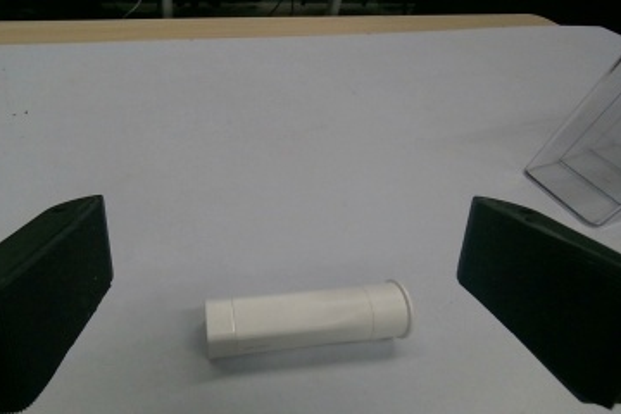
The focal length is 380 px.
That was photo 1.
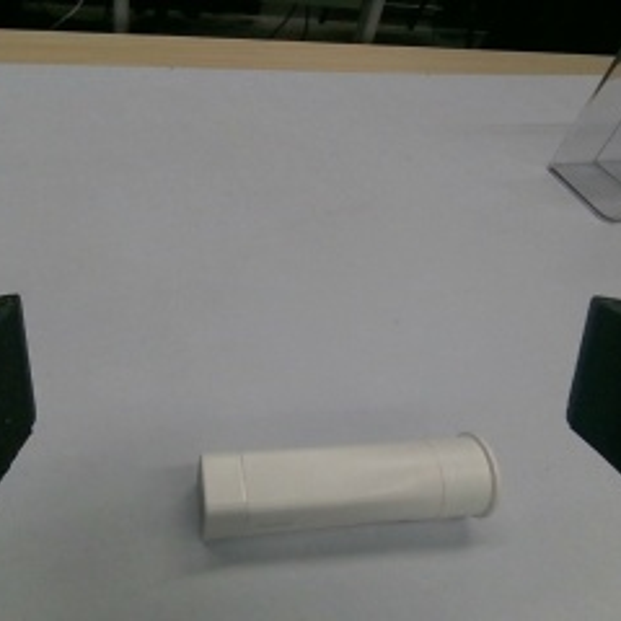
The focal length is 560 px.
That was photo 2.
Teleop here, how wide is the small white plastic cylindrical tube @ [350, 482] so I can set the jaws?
2 cm.

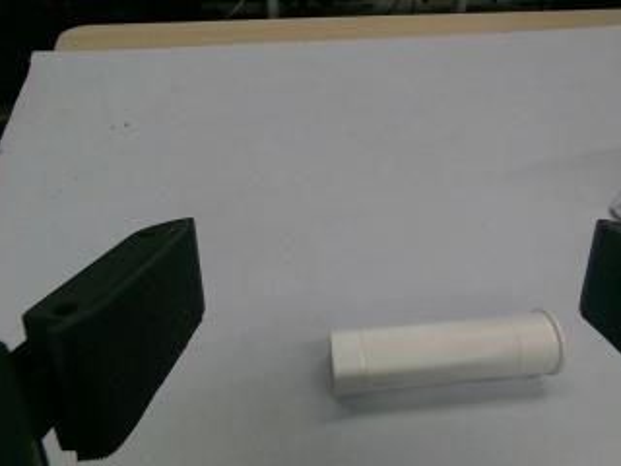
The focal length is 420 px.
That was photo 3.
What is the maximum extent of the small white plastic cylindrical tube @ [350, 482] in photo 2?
9 cm.

